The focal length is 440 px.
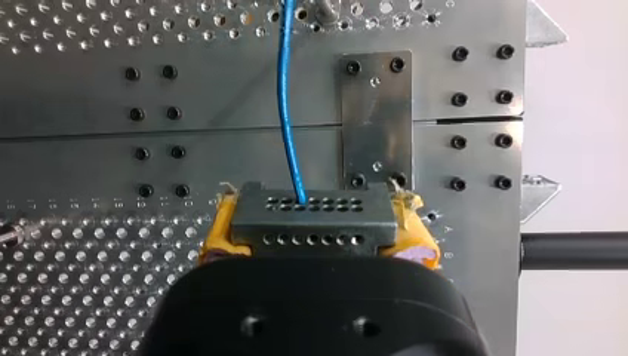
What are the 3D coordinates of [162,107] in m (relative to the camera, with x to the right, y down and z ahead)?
(-0.118, -0.059, 0.347)

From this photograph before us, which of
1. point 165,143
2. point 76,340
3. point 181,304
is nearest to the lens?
point 181,304

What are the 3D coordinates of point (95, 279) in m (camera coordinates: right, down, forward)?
(-0.187, 0.083, 0.384)

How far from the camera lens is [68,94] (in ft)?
1.170

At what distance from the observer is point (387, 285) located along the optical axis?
0.084m

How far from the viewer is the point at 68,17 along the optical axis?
0.344 meters

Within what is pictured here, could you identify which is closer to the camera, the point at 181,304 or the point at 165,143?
the point at 181,304

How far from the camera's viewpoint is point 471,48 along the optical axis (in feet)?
1.002

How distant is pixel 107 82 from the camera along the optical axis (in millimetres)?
350

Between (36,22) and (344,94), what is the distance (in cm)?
25.0

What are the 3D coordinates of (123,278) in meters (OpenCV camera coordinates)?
(-0.161, 0.081, 0.380)

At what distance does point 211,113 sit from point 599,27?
0.936 feet

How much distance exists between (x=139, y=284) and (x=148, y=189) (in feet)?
0.277

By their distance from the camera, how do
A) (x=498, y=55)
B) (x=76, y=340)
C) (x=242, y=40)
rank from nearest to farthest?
1. (x=498, y=55)
2. (x=242, y=40)
3. (x=76, y=340)

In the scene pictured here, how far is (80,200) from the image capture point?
373mm

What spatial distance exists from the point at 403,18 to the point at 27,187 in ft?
1.098

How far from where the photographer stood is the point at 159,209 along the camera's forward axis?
0.364 meters

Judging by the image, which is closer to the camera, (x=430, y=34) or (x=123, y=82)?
(x=430, y=34)

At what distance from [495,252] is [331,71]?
180 mm

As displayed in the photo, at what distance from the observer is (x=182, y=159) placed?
35.2 cm

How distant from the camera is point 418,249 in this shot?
125mm

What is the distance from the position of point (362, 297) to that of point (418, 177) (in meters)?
0.257

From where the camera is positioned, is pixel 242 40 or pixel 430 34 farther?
pixel 242 40
